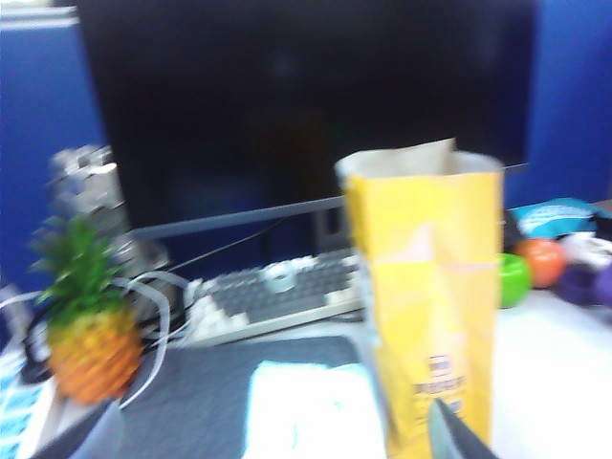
1. I want to know how far the bag at pixel [426, 297] is from the camera.
Roughly 13.8 inches.
2. From the camera, how far is the pineapple at pixel [86, 325]?
Approximately 18.9 inches.
3. the depth at the point at [374, 253]?
Looks like 13.7 inches.
